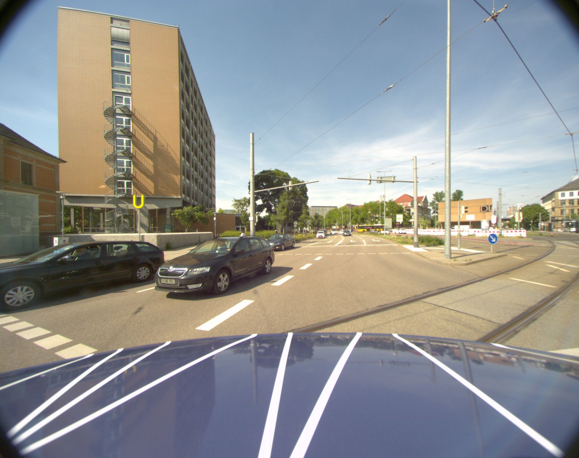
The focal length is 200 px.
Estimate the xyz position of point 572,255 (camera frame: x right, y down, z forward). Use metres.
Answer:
(18.23, 1.55, 13.13)

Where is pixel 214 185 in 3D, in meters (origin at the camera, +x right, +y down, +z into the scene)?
(-27.95, -16.95, 74.91)

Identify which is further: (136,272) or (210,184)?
(210,184)

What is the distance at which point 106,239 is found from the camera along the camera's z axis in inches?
619

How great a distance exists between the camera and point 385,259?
40.1 ft

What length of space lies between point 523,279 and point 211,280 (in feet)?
33.5

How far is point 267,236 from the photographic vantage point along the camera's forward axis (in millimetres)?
37787

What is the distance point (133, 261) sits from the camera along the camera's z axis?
661 cm

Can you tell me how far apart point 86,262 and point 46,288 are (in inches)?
42.5

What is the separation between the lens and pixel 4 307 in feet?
13.8

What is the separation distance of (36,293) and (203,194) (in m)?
56.8

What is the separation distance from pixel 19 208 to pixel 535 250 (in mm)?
37981

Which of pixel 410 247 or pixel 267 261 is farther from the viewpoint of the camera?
pixel 410 247

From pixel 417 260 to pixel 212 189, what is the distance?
70075 mm

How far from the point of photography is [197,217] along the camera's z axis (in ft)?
118

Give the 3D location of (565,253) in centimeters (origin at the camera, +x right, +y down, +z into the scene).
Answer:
(1863, 153, 1380)

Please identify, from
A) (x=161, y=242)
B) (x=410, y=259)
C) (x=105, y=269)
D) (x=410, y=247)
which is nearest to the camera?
(x=105, y=269)

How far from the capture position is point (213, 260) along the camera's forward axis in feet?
18.3

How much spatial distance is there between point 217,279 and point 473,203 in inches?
2275

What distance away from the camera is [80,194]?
3352 centimetres

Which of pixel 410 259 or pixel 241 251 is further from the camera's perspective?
pixel 410 259

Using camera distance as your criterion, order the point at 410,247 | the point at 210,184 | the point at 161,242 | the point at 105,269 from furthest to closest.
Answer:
the point at 210,184
the point at 410,247
the point at 161,242
the point at 105,269

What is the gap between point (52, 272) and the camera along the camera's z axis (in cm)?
491
